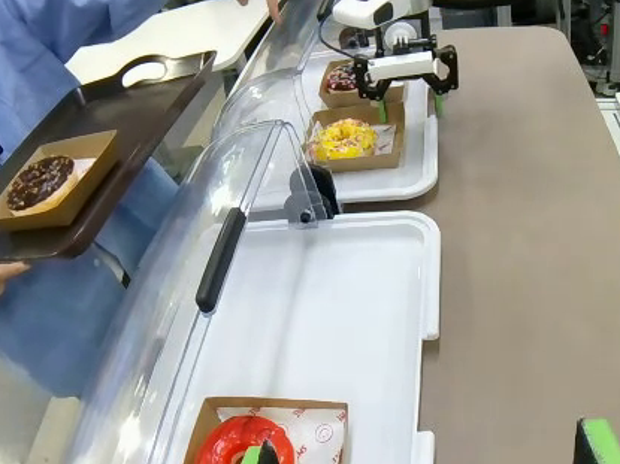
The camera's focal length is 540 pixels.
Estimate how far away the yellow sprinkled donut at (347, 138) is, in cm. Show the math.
True size ≈ 9.3 cm
Edge pixels: (313, 142), (375, 136)
Size in pixels = √((375 - 313)² + (142 - 136)²) = 62 px
Depth = focal length × true size / size in pixels = 540 × 9.3 / 62 = 81.0 cm
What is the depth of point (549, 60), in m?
0.980
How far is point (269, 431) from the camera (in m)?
0.454
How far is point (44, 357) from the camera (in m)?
0.588
